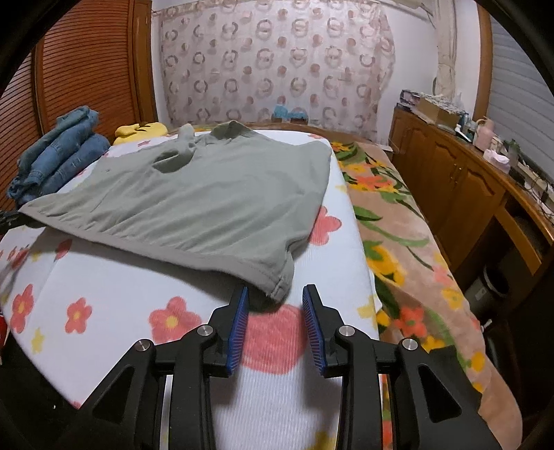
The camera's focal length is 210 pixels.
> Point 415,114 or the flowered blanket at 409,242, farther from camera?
Point 415,114 sits farther back.
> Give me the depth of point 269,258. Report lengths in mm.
Approximately 125 mm.
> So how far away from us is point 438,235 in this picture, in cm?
Depth: 106.3 cm.
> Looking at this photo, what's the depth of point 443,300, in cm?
Approximately 35.1 cm.
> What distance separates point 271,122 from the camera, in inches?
70.6 in.
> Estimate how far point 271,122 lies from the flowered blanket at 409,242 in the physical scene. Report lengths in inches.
Just about 67.3 in.
